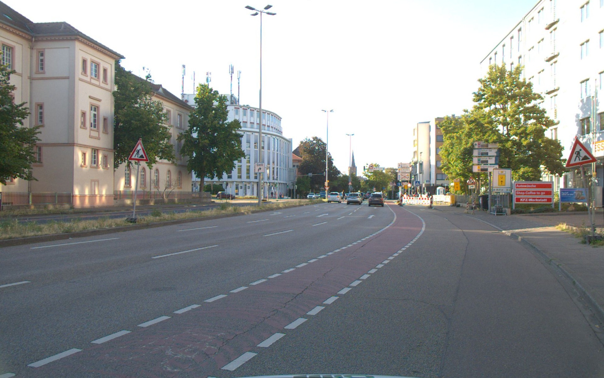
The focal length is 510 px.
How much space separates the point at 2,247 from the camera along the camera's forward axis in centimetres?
1181

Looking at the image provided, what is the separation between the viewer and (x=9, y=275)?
8.55 meters

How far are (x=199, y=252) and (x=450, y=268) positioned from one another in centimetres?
574

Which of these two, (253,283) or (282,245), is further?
(282,245)

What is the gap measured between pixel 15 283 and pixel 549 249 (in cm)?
1230

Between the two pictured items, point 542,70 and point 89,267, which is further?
point 542,70

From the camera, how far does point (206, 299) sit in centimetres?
702

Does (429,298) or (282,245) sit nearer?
(429,298)

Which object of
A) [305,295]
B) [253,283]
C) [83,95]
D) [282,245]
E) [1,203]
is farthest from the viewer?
[83,95]

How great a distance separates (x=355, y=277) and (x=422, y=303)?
6.46 ft

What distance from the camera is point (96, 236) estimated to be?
49.7 feet

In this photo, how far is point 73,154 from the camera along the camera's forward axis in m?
39.3

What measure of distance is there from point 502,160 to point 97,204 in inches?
1311

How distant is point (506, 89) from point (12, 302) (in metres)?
40.5

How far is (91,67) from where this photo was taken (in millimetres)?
41547

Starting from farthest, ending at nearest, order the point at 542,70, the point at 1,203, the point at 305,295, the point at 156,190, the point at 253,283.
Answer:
the point at 156,190 → the point at 542,70 → the point at 1,203 → the point at 253,283 → the point at 305,295

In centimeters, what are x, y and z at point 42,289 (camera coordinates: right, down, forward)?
(-388, 145, 745)

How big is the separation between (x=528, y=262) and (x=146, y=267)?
8.32 metres

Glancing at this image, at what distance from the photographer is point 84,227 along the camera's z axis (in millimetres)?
15916

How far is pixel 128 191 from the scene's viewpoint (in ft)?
184

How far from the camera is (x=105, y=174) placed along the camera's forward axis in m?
43.6

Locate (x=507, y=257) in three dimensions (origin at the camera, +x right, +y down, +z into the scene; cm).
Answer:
(482, 165, 1222)

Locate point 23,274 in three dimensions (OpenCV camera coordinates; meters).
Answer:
(-4.85, 1.44, 8.69)
